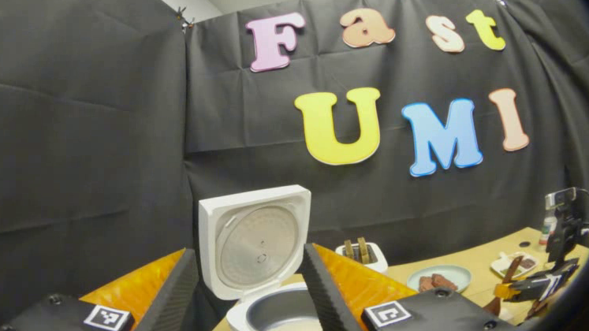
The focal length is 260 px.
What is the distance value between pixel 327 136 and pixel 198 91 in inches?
25.80

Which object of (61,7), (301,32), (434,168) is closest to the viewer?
(61,7)

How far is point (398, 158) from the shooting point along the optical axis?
94.7cm

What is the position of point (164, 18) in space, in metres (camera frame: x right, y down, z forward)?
(-0.650, -0.875, 0.971)

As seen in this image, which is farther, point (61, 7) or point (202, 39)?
point (202, 39)

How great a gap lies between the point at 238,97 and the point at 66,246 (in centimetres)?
94.5

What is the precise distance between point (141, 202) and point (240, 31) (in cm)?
103.4

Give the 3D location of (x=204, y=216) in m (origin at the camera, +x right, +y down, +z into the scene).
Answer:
(-0.140, 0.096, 0.379)

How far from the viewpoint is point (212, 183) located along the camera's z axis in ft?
3.363

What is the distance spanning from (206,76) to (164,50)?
268mm

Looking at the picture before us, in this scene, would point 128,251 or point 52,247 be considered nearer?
point 52,247

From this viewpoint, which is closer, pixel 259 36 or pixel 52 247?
pixel 52 247

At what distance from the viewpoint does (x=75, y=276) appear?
1.488 feet

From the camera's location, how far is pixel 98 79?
1.992 ft

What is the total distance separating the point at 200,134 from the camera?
1054 millimetres

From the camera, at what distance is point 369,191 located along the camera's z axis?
95.9cm

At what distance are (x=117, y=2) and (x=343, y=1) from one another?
1.095m

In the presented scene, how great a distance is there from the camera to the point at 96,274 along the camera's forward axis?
533mm

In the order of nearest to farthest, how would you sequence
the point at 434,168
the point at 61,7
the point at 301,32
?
the point at 61,7 < the point at 434,168 < the point at 301,32

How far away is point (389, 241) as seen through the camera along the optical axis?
933 millimetres

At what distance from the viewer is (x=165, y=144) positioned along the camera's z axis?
3.159ft

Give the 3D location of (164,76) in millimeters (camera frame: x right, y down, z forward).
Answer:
(-593, -464, 980)

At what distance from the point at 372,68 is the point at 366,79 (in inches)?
2.91
